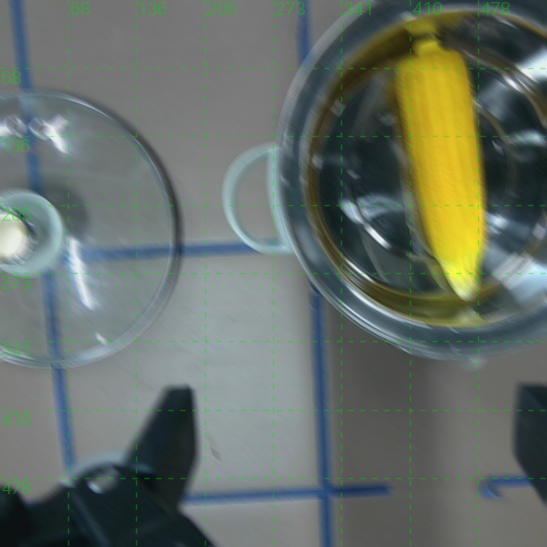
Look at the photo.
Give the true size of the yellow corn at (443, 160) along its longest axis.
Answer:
0.187 m.
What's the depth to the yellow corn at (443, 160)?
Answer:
0.372 m.
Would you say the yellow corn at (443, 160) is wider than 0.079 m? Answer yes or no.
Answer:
No.
